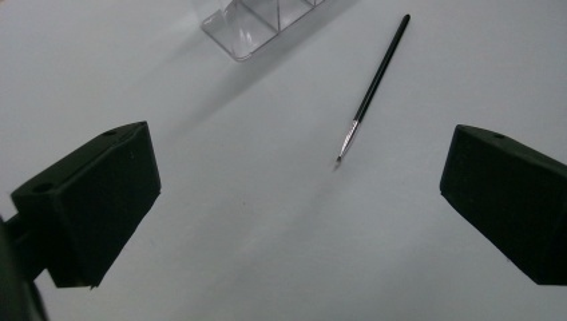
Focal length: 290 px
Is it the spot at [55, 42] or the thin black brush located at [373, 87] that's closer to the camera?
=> The thin black brush located at [373, 87] is closer to the camera.
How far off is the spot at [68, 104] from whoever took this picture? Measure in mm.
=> Estimated at 225 millimeters.
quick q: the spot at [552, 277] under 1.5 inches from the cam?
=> No.
